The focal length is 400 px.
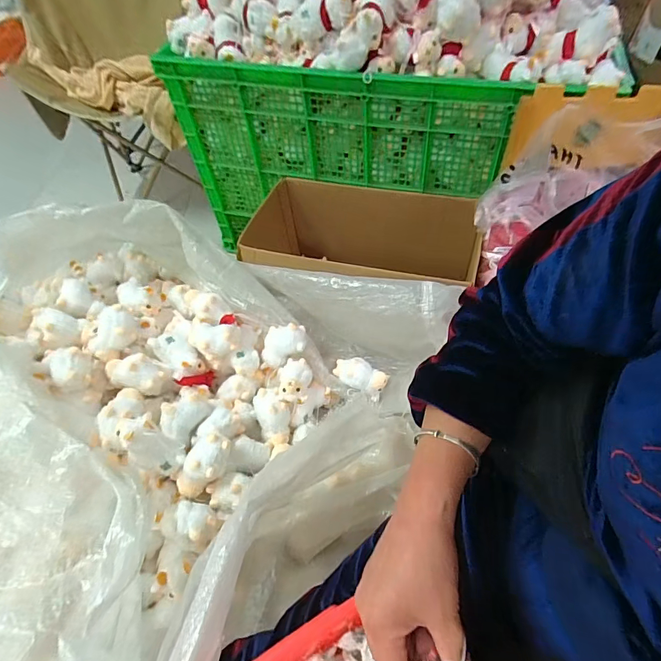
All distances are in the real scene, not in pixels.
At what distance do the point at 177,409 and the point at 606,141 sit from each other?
0.94 m

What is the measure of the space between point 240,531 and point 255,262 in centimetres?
62.5

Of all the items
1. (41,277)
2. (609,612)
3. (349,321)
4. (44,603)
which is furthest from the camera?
(41,277)

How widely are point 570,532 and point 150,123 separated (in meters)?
1.37

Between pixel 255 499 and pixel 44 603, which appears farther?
pixel 44 603

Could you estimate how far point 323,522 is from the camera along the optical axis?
2.033 ft

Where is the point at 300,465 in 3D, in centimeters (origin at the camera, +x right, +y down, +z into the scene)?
(-3.9, 18.8, 53.4)

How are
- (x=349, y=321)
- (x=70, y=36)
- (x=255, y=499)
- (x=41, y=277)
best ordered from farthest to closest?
(x=70, y=36)
(x=41, y=277)
(x=349, y=321)
(x=255, y=499)

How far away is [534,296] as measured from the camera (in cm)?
33.5

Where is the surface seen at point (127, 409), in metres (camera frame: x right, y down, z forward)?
(-0.364, 0.150, 0.743)

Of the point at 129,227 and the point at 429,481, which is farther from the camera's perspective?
the point at 129,227

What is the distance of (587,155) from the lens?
78.9cm

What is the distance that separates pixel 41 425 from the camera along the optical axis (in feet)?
2.01

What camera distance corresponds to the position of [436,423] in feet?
1.12

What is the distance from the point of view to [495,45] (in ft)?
2.74

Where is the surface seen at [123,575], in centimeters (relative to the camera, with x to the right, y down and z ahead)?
(-25.5, 30.7, 48.4)

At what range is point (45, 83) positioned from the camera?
4.047 feet

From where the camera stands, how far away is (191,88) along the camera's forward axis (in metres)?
1.00

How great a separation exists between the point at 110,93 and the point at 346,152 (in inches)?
26.91

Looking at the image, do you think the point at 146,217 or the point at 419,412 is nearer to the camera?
the point at 419,412

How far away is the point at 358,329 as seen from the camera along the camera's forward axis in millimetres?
880

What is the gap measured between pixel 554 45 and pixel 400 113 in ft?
1.03

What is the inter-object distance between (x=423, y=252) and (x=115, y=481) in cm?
84.7
